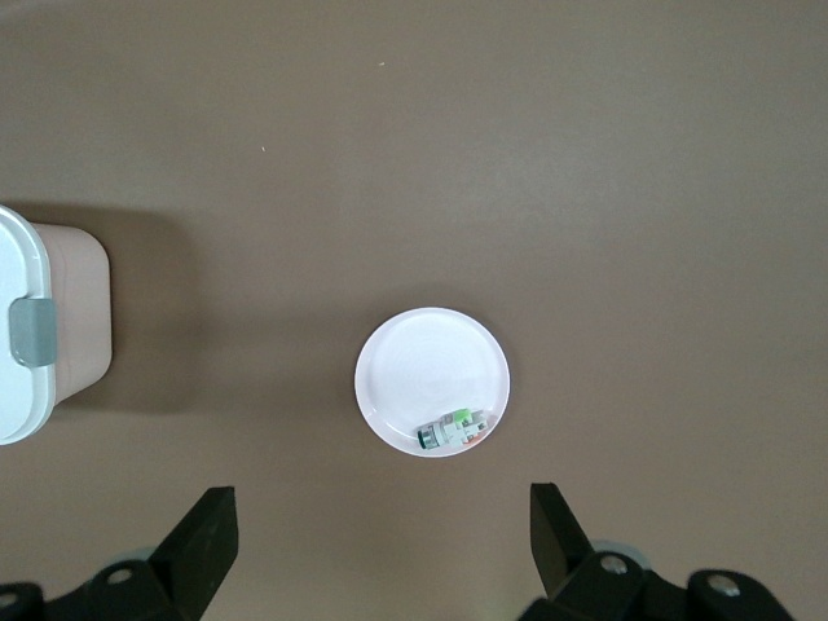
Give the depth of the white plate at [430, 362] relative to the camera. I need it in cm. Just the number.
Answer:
60.8
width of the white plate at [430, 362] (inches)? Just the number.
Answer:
7.3
